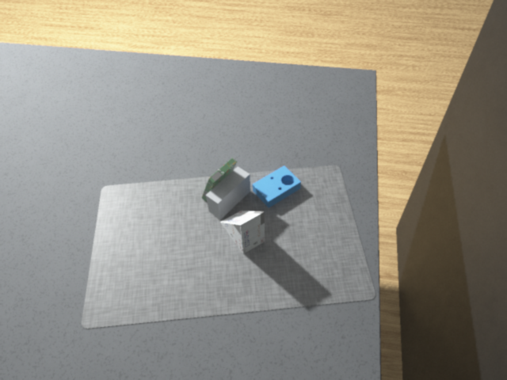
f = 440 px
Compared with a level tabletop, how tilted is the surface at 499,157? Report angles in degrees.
90 degrees
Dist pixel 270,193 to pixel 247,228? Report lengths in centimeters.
13.1 cm
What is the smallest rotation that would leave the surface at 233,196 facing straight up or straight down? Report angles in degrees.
90 degrees
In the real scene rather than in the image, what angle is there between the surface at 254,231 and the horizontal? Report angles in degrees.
90 degrees
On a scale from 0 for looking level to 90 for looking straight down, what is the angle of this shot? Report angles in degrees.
52 degrees
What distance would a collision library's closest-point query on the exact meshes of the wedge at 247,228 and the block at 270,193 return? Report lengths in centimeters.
4.7 cm
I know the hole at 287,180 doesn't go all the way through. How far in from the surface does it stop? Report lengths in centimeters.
1.7 cm
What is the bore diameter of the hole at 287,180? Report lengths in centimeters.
2.7 cm
